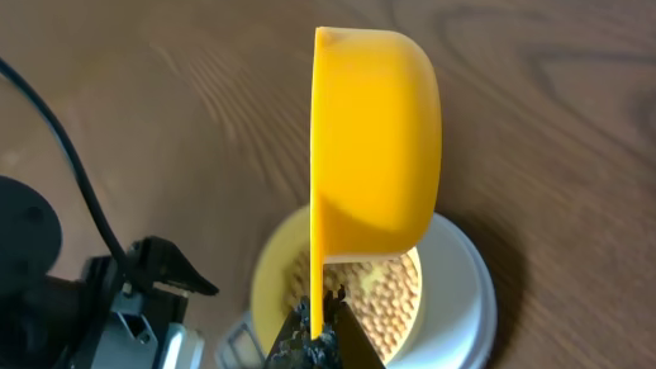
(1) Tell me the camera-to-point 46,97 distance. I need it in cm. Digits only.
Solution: 81.3
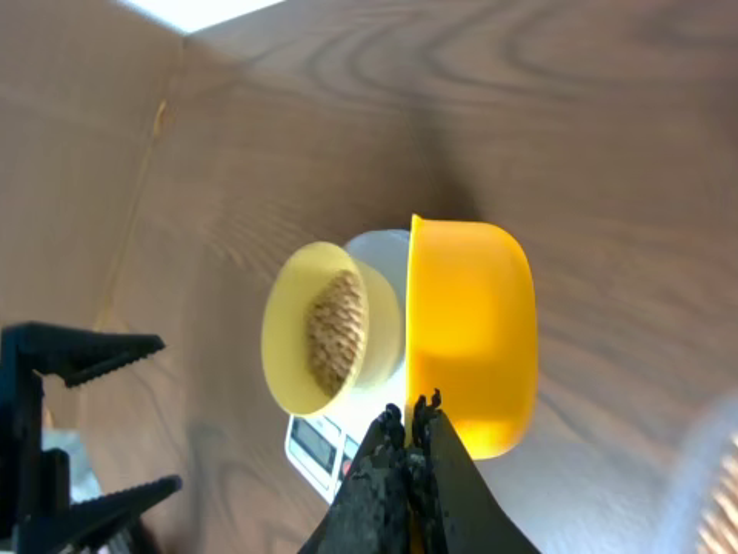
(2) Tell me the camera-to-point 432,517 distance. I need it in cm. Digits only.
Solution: 6.1
